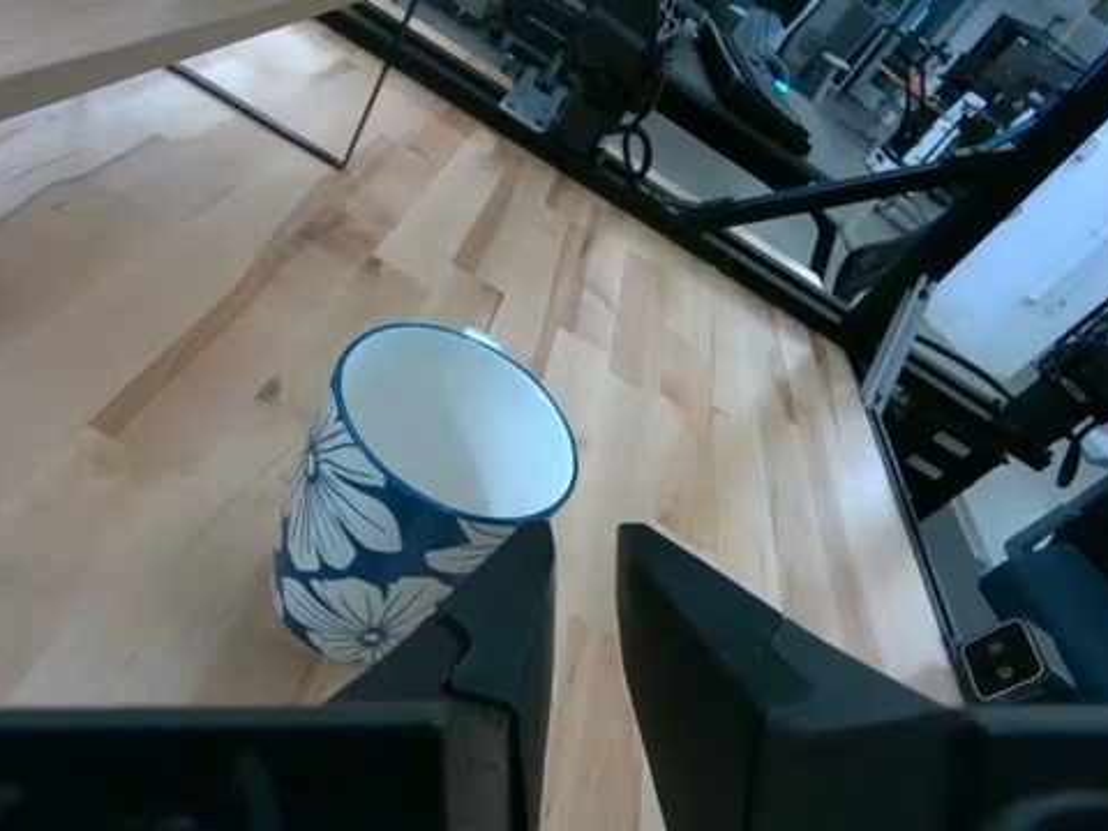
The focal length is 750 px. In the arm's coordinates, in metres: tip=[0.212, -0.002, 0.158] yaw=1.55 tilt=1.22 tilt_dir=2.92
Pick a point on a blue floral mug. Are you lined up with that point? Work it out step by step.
Blue floral mug: at (421, 520)
Going straight down, the gripper lands: below the image
Offset right in the image ≈ 0.003 m
Offset up in the image ≈ 0.069 m
Image right, in the arm's axes = (cos(yaw), sin(yaw)) = (cos(1.55), sin(1.55)) = (0.021, 1.000)
Image up, in the arm's axes = (-sin(yaw), cos(yaw)) = (-1.000, 0.021)
Move = offset right · image right + offset up · image up = 0.003 · (0.021, 1.000) + 0.069 · (-1.000, 0.021) = (-0.069, 0.004) m
Target = tip + move = (0.212, -0.002) + (-0.069, 0.004) = (0.143, 0.002) m
Distance to move = √((-0.069)² + 0.004²) = 0.069 m
Lined up (within 0.02 m)? 0.069 ≥ 0.02, so no
